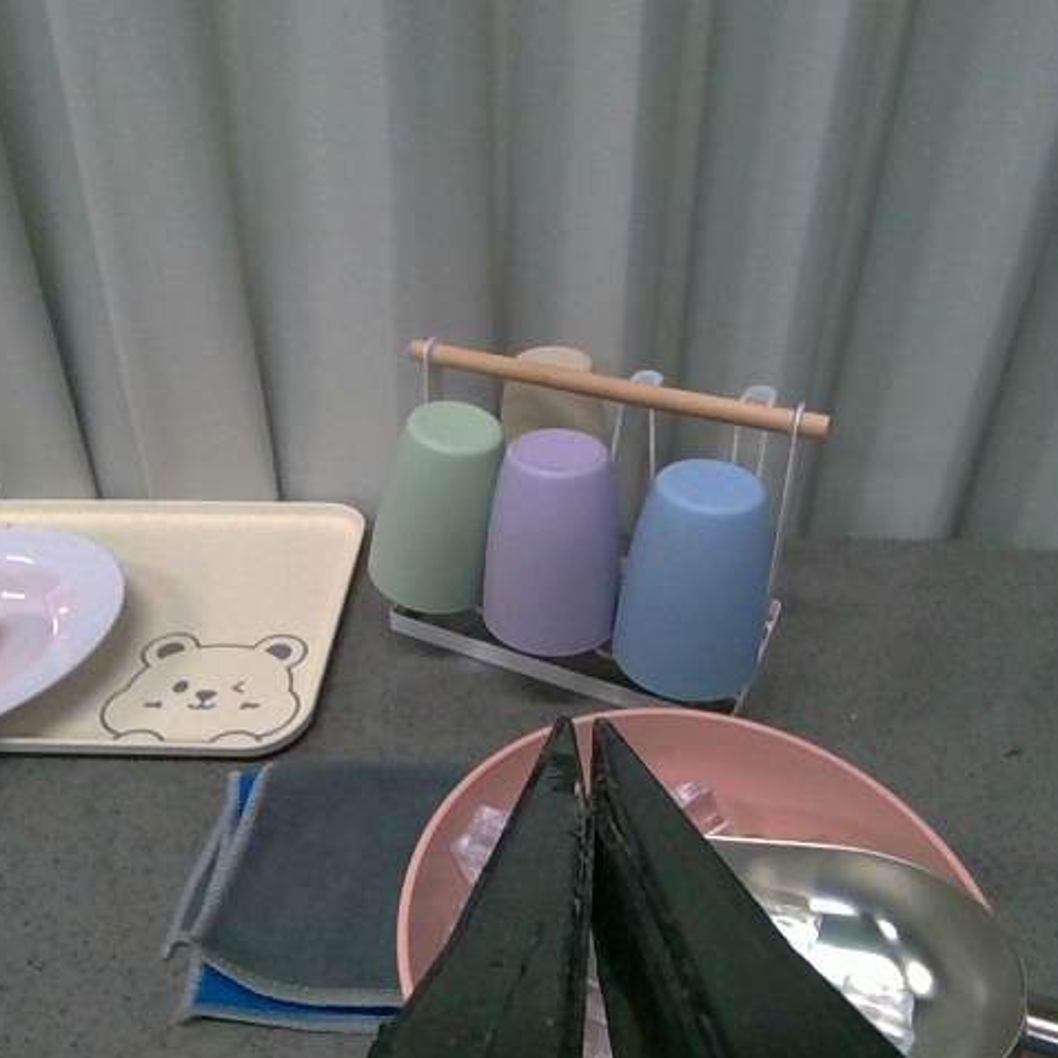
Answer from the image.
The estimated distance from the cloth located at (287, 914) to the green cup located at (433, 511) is 21.3 cm.
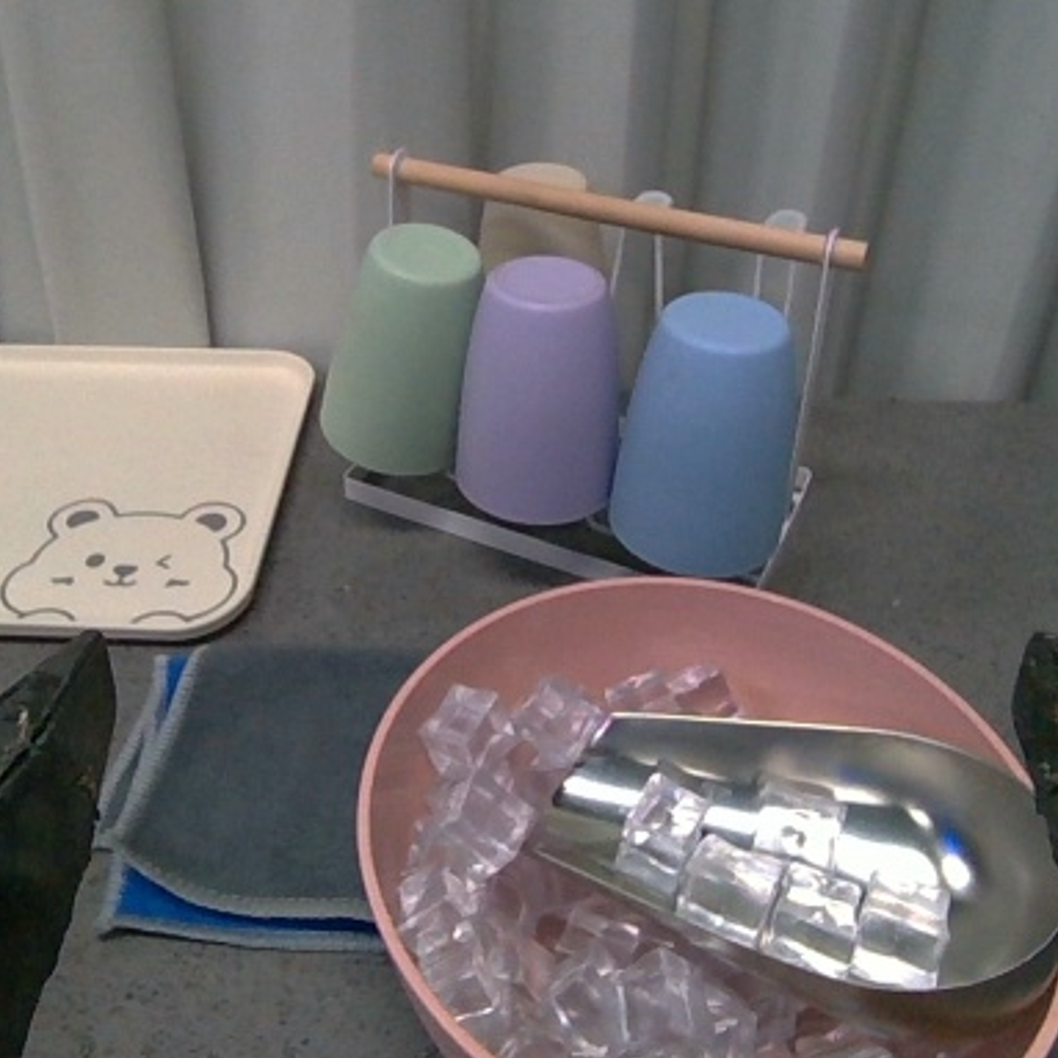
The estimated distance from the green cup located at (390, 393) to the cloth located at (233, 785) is 18.9 cm.
